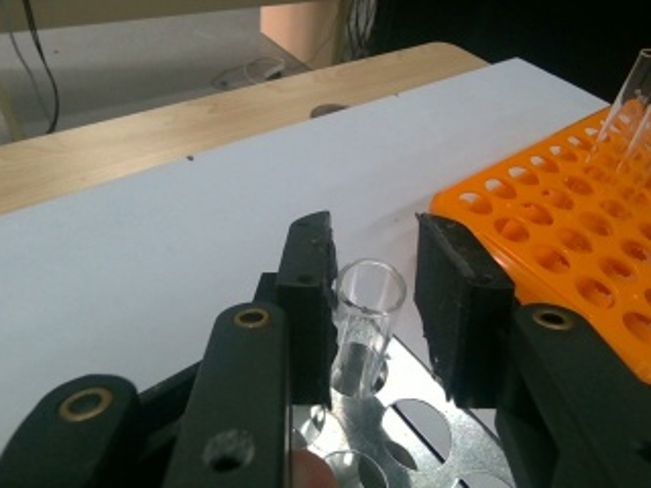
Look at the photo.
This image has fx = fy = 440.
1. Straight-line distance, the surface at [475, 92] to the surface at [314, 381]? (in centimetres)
40.4
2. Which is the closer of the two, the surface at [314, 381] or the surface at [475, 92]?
surface at [314, 381]
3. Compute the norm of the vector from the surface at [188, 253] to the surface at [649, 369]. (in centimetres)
21.6
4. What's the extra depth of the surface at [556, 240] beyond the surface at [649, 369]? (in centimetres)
4.4
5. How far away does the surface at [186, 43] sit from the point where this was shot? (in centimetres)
196.9
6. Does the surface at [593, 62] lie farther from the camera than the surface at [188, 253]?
Yes.
